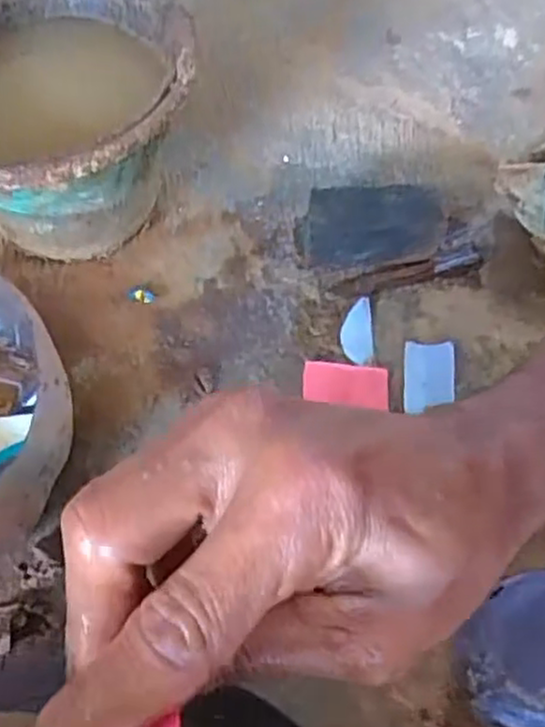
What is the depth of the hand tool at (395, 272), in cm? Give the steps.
Edges: (332, 293), (482, 252)
True span parallel to the image plane ≈ 14.4 cm
Apparent span = √((482 - 332)² + (293 - 252)²) = 156 px
Focal length ≈ 710 px
Depth = focal length × true span / apparent span = 710 × 14.4 / 156 = 65.5 cm
